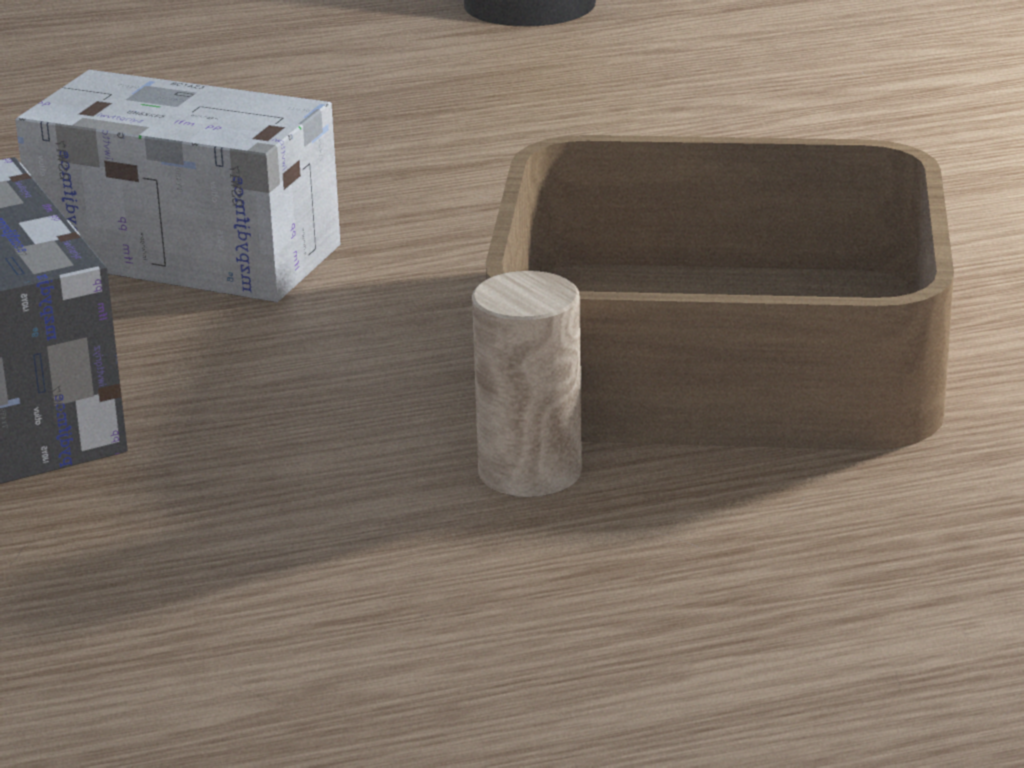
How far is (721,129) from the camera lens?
125.1 cm

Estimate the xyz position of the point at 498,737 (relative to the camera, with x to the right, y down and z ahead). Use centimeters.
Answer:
(-0.4, 11.5, 80.6)

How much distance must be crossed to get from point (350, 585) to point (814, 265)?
0.312 m

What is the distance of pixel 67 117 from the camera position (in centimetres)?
109.8

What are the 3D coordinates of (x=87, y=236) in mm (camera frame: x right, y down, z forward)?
(-191, -66, 1114)

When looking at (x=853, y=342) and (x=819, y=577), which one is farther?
(x=853, y=342)

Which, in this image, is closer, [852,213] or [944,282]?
[944,282]

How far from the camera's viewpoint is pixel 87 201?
110.5cm

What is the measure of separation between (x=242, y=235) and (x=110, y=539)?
0.204m

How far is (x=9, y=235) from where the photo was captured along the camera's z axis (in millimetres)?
964

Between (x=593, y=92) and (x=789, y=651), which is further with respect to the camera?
(x=593, y=92)

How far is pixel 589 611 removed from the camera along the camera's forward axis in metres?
0.869

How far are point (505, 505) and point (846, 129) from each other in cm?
39.7

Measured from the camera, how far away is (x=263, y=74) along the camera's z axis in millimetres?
1335

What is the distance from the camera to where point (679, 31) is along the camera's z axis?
1.377 m

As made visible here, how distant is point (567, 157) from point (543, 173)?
13 mm

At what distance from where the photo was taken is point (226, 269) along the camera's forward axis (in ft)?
3.583
